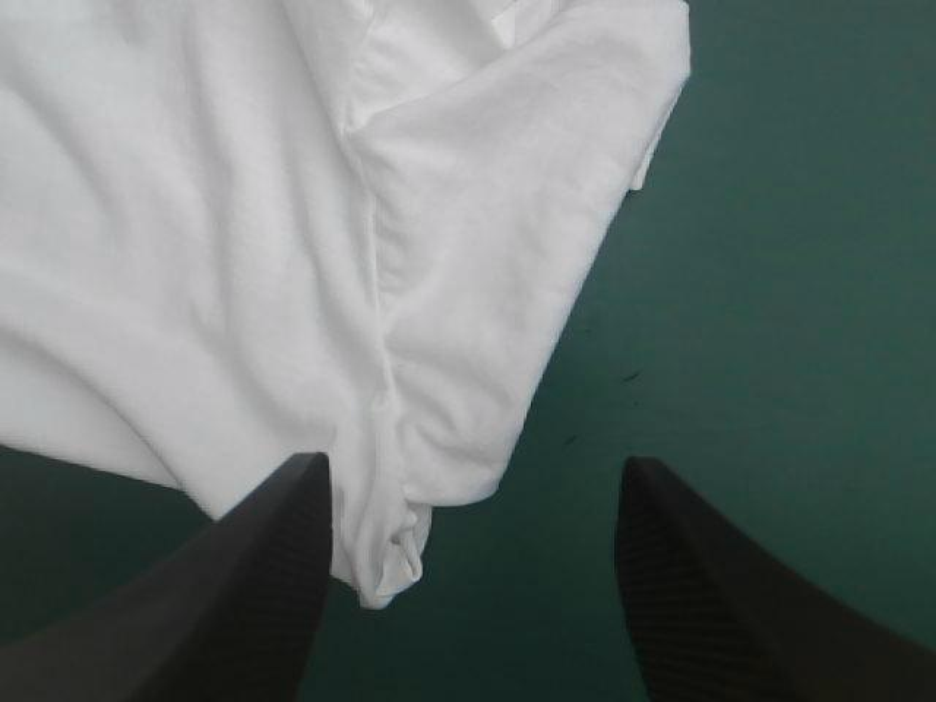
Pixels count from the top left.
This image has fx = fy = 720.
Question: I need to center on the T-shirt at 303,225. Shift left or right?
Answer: Left

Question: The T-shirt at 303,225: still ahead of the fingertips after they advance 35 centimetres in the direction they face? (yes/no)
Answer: No

